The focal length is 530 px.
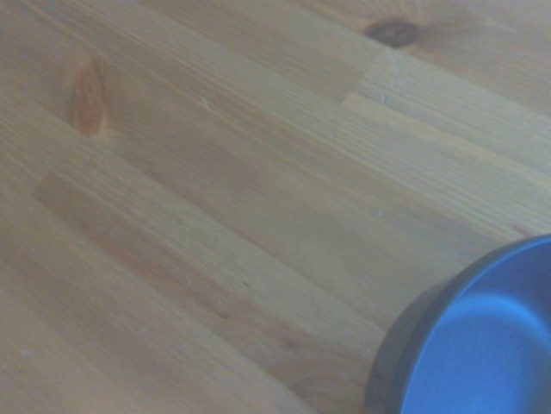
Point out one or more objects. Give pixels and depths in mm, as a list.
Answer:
- bowl (482, 345): 219 mm

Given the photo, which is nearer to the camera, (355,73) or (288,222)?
(288,222)

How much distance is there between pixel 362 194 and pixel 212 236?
82 millimetres

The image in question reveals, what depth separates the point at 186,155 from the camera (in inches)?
11.82

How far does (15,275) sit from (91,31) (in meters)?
0.163

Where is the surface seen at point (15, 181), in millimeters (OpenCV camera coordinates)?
(-151, -17, 313)

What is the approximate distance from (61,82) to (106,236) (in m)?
0.113

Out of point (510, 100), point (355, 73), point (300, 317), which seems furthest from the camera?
point (355, 73)

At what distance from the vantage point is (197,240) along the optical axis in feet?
0.916

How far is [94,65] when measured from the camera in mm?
336

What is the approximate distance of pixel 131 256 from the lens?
0.927ft

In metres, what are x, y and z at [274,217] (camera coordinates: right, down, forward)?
(0.000, 0.004, 0.277)

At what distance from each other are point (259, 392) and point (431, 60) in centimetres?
20.0

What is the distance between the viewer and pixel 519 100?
0.919 ft

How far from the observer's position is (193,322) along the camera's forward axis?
0.263 m

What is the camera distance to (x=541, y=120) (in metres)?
0.273

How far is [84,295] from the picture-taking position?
0.279m

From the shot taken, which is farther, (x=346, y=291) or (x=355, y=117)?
(x=355, y=117)
